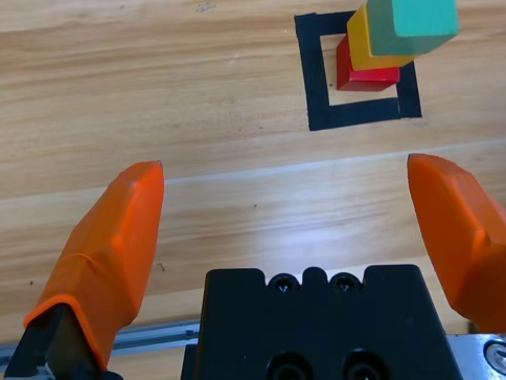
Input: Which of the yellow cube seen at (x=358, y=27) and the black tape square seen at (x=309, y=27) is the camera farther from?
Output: the black tape square
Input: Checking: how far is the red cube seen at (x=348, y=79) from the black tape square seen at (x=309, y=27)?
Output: 2.8 inches
